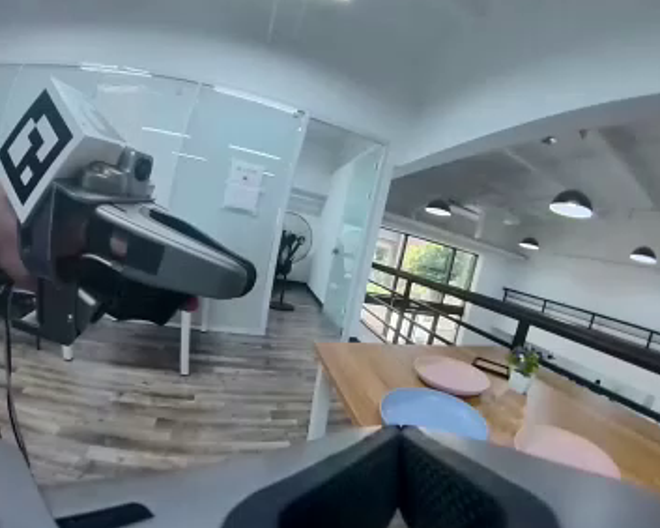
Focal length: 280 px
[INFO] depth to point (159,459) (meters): 1.1
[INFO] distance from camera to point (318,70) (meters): 2.8
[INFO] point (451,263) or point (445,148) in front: point (445,148)
